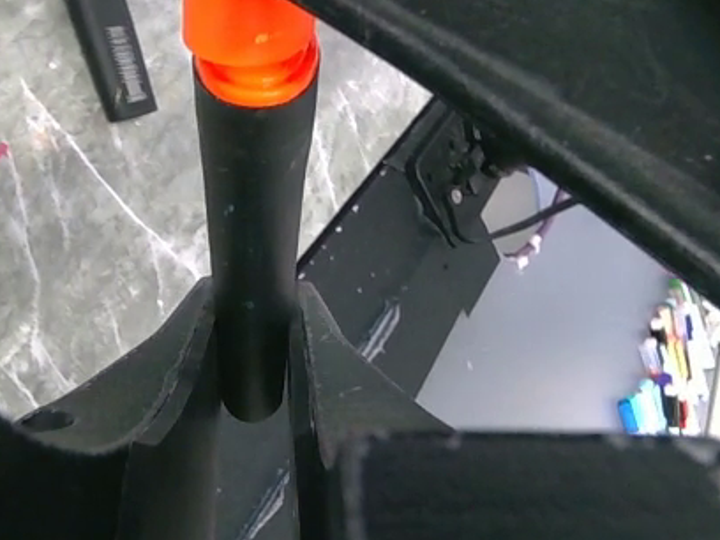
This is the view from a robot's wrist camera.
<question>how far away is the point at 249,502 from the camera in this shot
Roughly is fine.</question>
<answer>323 mm</answer>
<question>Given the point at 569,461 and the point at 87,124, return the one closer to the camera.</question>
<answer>The point at 569,461</answer>
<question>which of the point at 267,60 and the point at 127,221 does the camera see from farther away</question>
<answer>The point at 127,221</answer>
